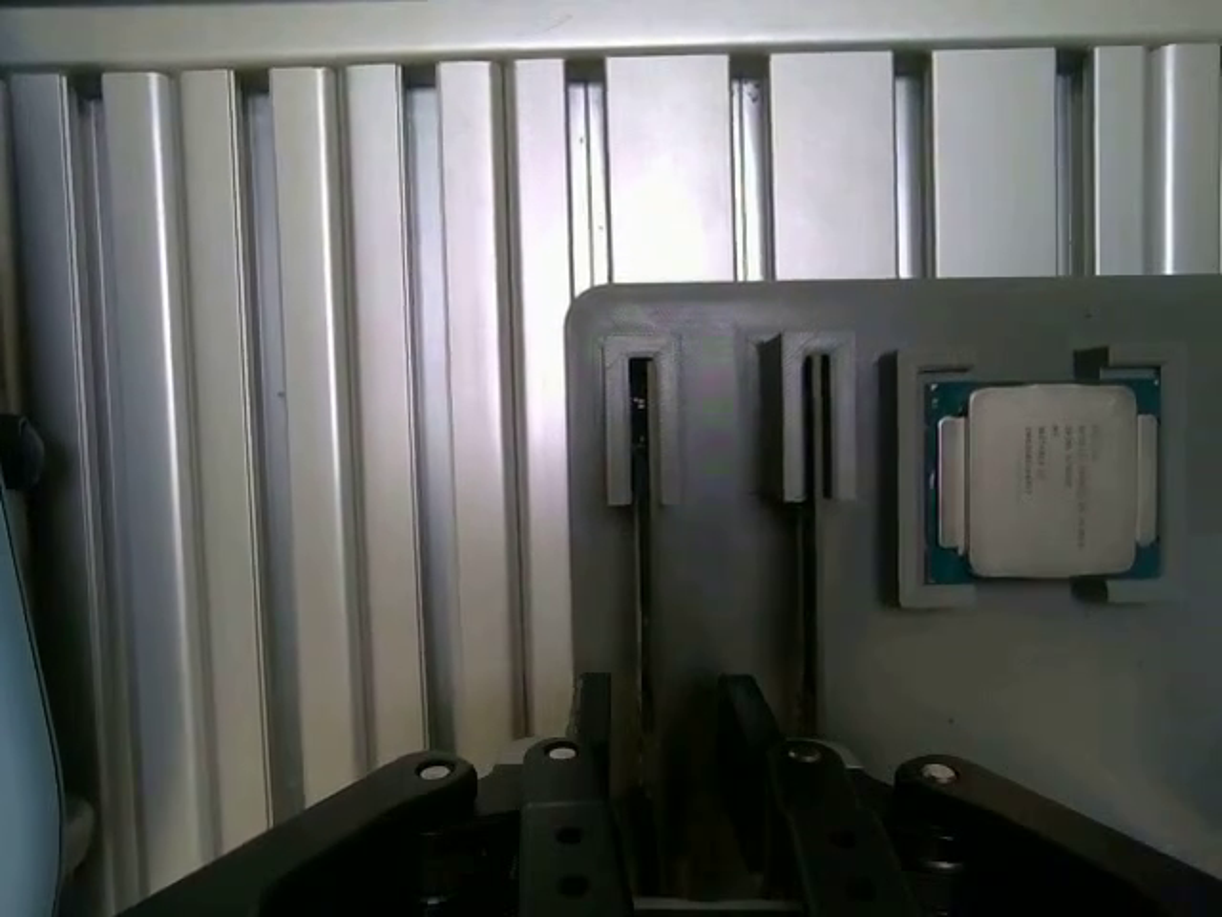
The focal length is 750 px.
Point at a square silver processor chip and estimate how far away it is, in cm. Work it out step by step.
Pixel: (1051, 447)
Edges: (1052, 384), (1052, 577)
Size in the image = 577 − 384 = 193 px
Physical size ≈ 4.3 cm
Distance = focal length × physical size ÷ size in the image = 750 × 4.3 ÷ 193 = 16.7 cm
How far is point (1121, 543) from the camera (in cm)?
16.5
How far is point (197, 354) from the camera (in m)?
0.184
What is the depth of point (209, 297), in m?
0.184
